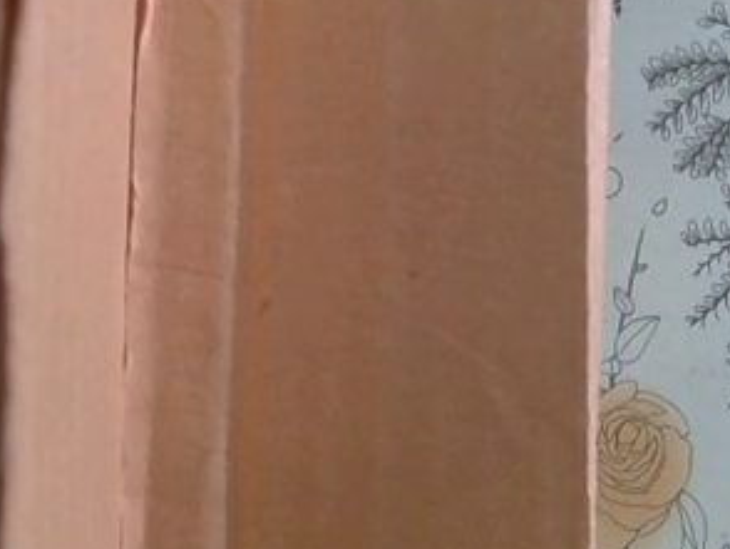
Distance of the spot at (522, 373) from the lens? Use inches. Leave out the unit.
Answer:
2.8
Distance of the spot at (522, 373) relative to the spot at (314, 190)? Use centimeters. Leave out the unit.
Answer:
2.0
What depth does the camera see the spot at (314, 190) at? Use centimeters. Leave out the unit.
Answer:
7.1
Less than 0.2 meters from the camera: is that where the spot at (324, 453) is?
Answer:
Yep
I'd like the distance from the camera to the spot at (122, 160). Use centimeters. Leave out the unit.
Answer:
6.8
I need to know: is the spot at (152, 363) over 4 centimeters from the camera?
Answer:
Yep
